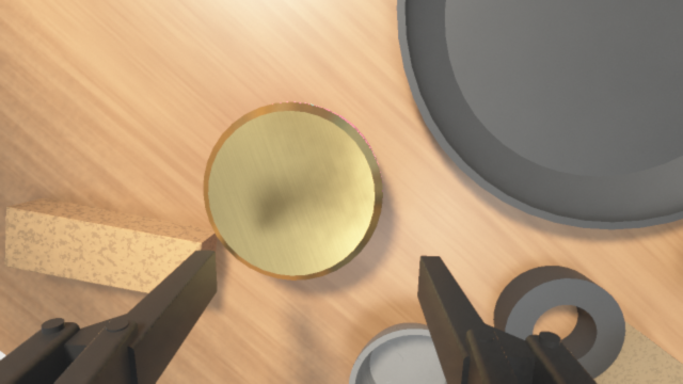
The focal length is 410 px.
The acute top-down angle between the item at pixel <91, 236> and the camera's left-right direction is 10°.
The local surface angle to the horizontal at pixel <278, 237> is 0°.
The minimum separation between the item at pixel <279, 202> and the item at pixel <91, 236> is 1.1 centimeters.
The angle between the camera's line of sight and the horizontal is 80°.
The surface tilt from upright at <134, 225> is 1°.
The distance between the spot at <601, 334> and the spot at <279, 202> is 17.6 centimeters.
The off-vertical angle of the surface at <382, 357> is 90°.
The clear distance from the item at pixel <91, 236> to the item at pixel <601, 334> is 16.0 centimeters.
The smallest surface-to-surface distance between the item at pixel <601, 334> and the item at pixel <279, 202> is 8.3 centimeters.
